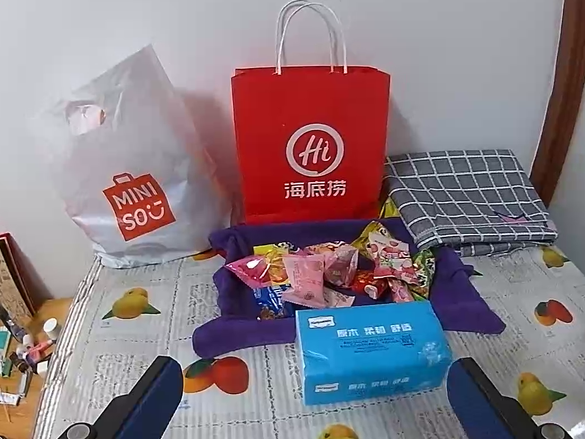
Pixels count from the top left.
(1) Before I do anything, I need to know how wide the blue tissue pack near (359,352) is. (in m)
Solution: 0.097 meters.
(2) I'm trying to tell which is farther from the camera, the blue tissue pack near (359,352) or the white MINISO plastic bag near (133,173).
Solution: The white MINISO plastic bag.
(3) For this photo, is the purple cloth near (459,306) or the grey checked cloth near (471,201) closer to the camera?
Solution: The purple cloth.
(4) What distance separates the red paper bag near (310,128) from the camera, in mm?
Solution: 455 millimeters.
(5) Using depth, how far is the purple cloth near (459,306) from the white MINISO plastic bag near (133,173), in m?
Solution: 0.458 meters.
